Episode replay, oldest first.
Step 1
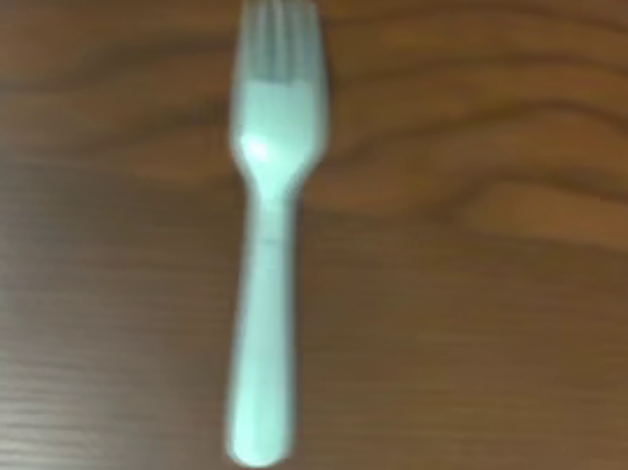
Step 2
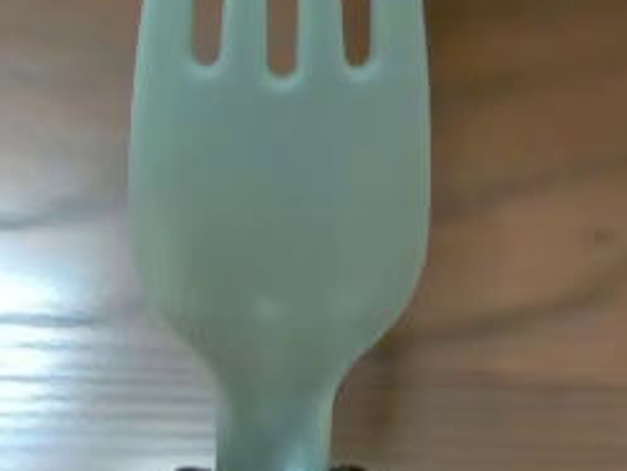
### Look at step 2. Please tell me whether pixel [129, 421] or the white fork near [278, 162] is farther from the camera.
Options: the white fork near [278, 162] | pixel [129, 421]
pixel [129, 421]

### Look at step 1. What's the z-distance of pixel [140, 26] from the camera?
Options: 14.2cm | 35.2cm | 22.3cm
22.3cm

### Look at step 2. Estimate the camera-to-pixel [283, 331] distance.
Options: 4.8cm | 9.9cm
9.9cm

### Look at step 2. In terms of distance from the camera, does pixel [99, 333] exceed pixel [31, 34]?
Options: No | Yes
Yes

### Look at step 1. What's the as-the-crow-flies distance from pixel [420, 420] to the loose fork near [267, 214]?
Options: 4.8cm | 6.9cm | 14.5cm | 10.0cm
10.0cm

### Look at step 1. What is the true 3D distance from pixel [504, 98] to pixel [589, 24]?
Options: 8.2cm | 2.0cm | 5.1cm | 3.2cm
3.2cm

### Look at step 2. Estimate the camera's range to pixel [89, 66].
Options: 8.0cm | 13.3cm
13.3cm

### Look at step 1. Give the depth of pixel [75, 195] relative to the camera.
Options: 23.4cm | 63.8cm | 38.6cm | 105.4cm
23.4cm

